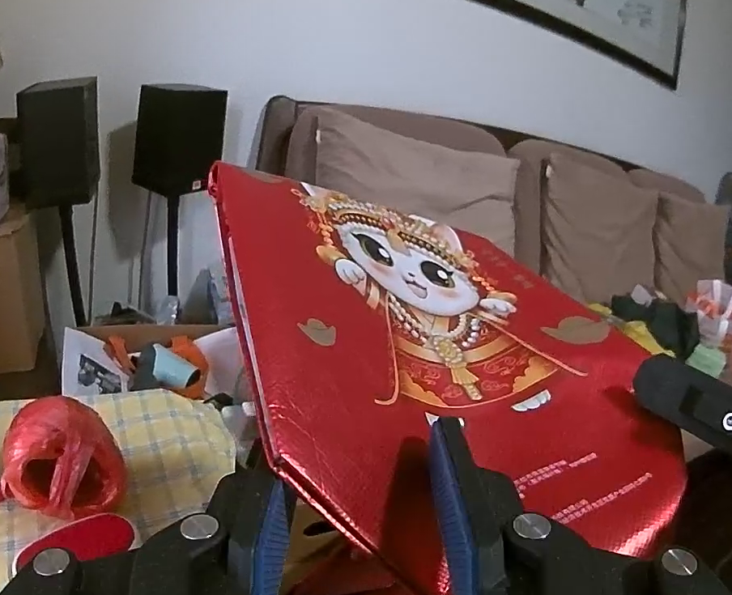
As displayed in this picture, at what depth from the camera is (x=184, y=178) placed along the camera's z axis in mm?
979

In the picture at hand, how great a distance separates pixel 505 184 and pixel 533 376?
1142mm

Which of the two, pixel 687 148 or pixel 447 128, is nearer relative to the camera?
pixel 447 128

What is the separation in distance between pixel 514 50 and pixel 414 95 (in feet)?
1.279

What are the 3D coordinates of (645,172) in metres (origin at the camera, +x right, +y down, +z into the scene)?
(1.052, -0.475, 1.631)

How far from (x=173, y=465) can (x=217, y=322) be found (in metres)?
0.643

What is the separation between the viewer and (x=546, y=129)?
59.67 inches

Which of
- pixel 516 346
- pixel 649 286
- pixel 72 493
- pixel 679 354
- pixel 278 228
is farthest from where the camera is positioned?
pixel 649 286

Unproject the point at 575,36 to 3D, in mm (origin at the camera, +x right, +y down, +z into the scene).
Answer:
(713, -891, 1433)

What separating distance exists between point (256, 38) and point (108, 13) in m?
0.370

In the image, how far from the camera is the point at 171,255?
1.084 metres

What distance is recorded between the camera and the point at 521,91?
1428 mm

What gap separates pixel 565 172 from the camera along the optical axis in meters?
1.325

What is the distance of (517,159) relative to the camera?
4.172 ft

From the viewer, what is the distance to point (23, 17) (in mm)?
801

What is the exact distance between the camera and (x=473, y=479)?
0.092 metres

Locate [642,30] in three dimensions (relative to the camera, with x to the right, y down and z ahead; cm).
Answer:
(108.1, -104.8, 153.4)

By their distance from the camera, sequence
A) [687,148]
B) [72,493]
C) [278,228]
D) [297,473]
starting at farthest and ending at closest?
[687,148], [72,493], [278,228], [297,473]

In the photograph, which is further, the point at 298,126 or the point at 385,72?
the point at 385,72

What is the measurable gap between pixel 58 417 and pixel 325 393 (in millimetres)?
302

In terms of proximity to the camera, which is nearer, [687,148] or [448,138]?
[448,138]

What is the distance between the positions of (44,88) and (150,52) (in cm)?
35.7

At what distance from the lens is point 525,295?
0.212 metres
